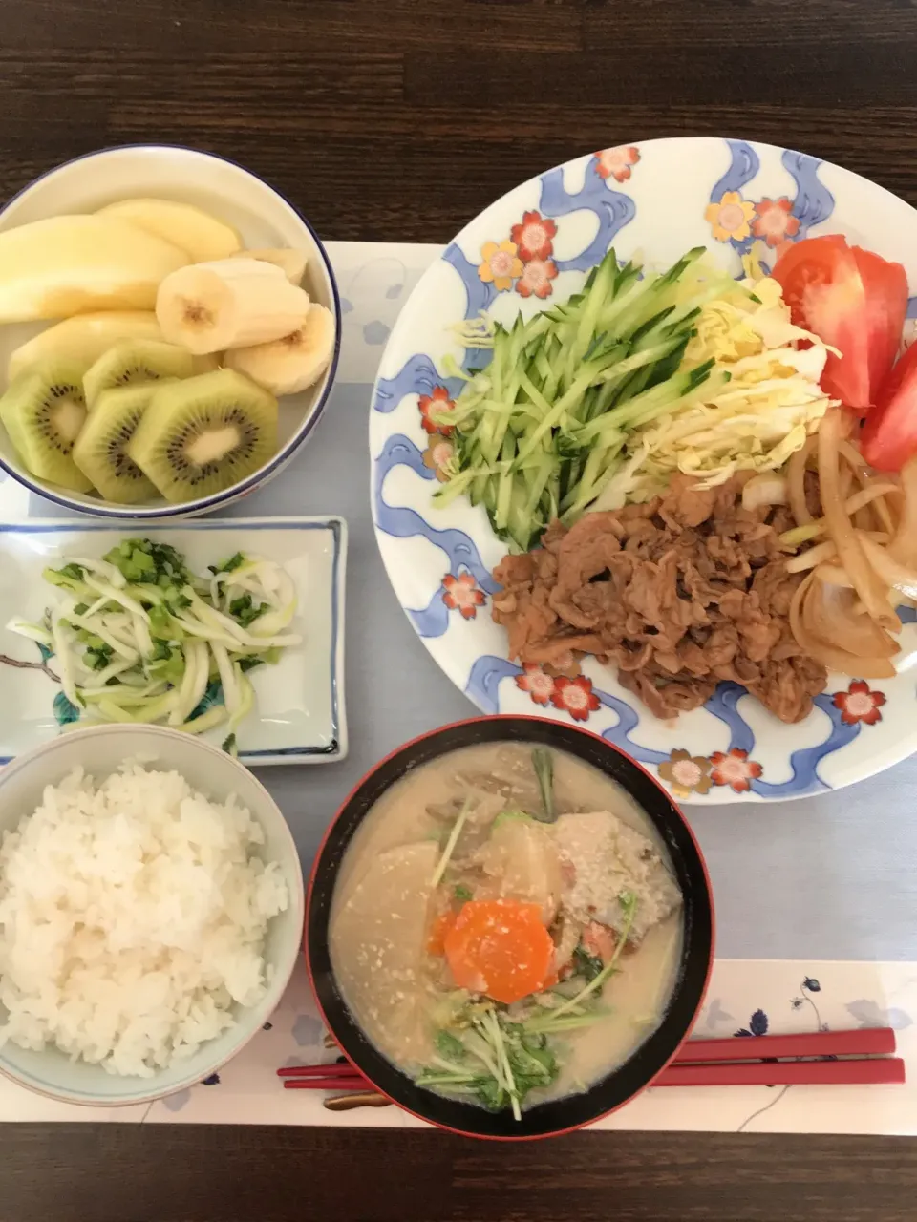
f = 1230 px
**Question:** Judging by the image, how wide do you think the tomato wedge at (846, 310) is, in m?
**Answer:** About 0.040 m.

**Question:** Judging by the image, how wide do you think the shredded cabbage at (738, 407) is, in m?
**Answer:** About 0.049 m.

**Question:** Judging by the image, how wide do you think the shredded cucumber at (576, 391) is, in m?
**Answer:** About 0.066 m.

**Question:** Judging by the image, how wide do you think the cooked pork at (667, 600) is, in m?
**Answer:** About 0.077 m.

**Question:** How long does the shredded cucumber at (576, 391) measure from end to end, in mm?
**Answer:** 125 mm or so.

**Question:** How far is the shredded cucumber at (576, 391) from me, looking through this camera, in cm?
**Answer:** 42.4 cm, roughly.

